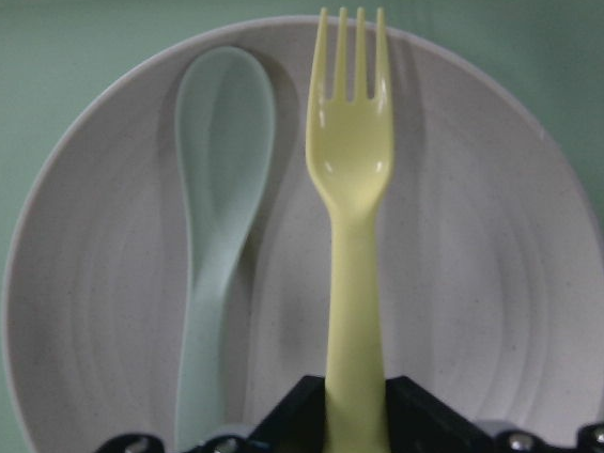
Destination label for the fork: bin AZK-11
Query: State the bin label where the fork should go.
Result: AZK-11
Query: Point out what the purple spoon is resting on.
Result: The spoon is pale green, not purple; it's on the plate.
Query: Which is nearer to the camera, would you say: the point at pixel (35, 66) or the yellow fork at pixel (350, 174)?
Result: the yellow fork
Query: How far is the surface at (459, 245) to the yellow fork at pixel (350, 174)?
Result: roughly 2.0 inches
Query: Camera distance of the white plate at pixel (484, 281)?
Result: roughly 7.0 inches
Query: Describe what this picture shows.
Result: A gripper holds a yellow fork above a round, pale plate with a pale green spoon on it, all over a green surface.
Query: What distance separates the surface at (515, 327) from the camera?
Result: roughly 6.9 inches
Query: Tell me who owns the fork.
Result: Can't tell from the photo.
